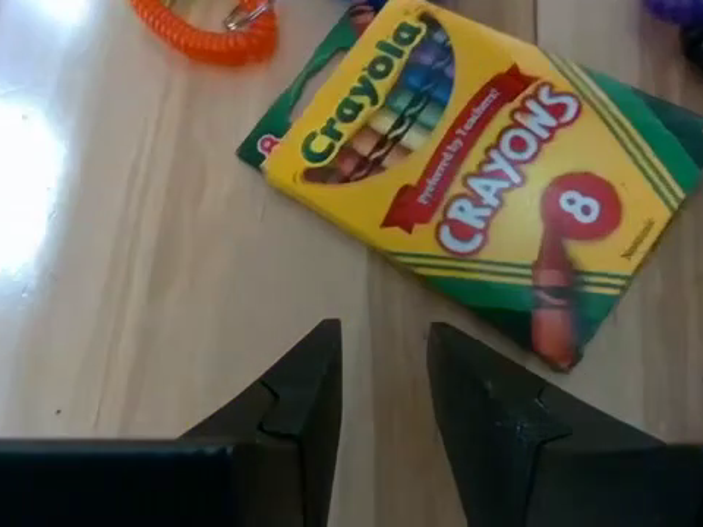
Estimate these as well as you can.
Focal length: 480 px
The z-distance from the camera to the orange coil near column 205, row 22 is 18 cm.
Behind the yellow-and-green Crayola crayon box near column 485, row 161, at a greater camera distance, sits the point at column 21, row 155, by 5 cm.
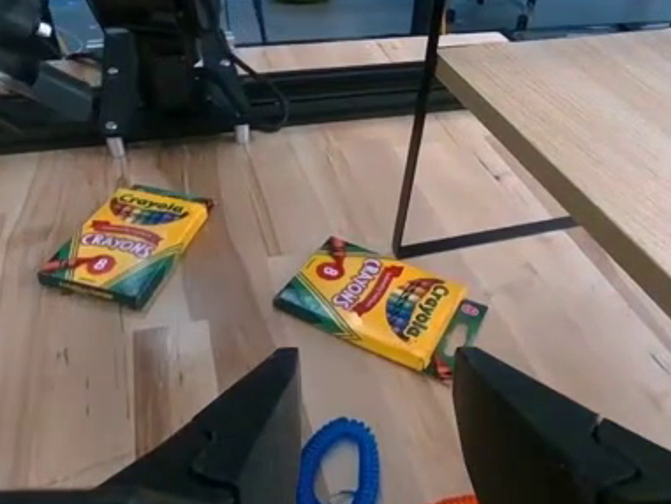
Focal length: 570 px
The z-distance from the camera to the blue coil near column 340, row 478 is 27 cm.
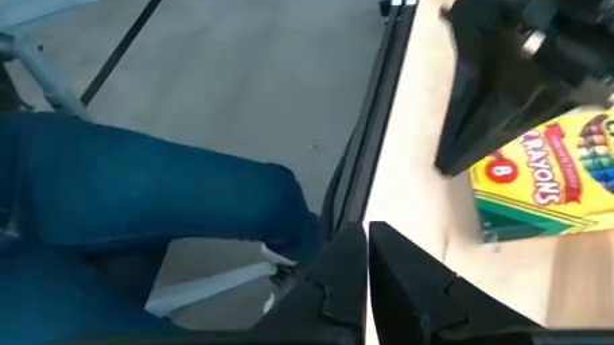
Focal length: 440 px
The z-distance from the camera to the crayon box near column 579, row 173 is 23 cm.
